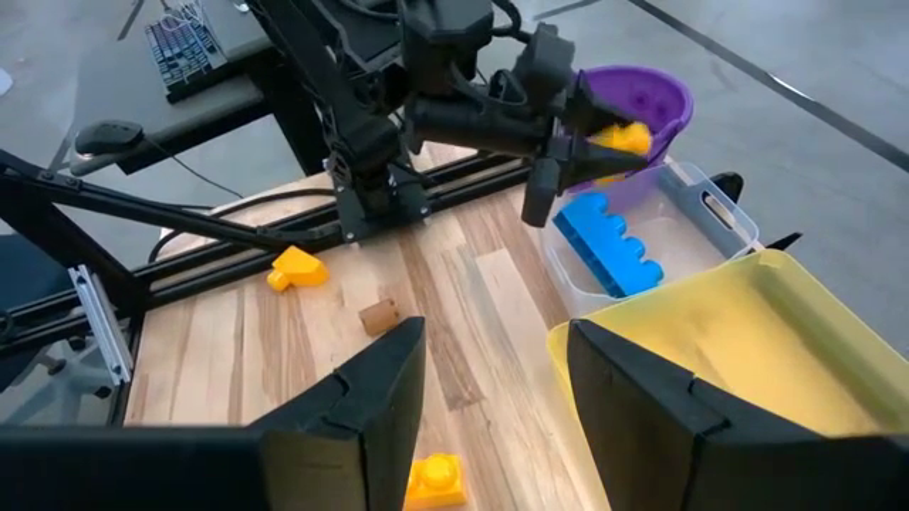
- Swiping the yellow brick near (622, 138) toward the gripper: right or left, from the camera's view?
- Left
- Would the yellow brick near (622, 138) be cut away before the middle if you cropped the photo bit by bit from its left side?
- No
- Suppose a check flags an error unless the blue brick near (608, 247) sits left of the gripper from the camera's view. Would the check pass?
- No
